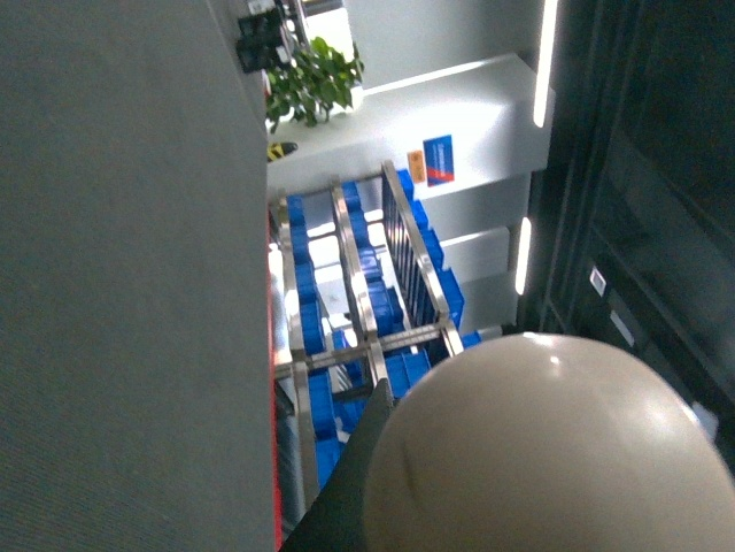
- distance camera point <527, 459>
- About 0.074 m from the camera.
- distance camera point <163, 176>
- About 0.555 m from the camera.
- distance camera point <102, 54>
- About 0.478 m from the camera.
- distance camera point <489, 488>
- About 0.073 m from the camera.
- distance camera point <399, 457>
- About 0.085 m from the camera.
